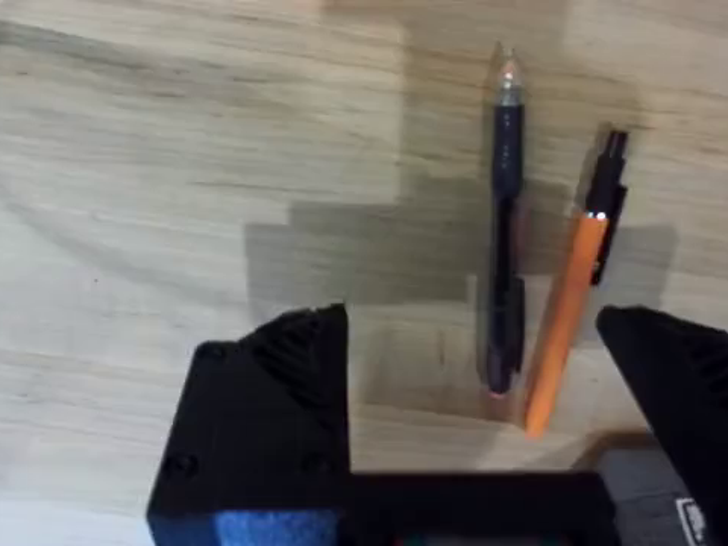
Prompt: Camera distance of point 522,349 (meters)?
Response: 0.249 m

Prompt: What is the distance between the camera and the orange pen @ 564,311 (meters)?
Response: 0.241 m

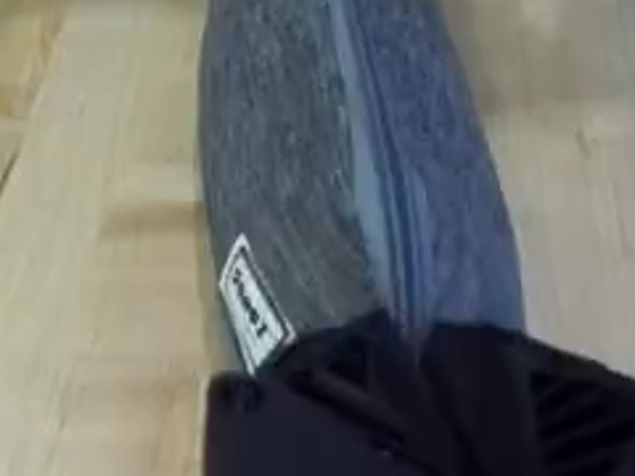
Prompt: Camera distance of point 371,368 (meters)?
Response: 0.171 m

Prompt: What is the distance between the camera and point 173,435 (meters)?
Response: 0.282 m

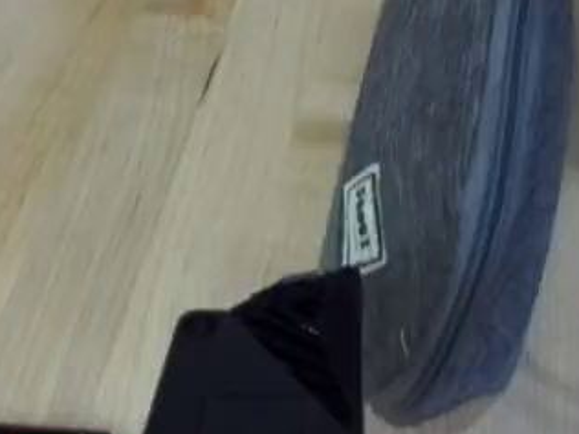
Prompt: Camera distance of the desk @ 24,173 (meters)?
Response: 0.297 m

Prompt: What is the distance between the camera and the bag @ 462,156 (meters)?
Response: 0.187 m

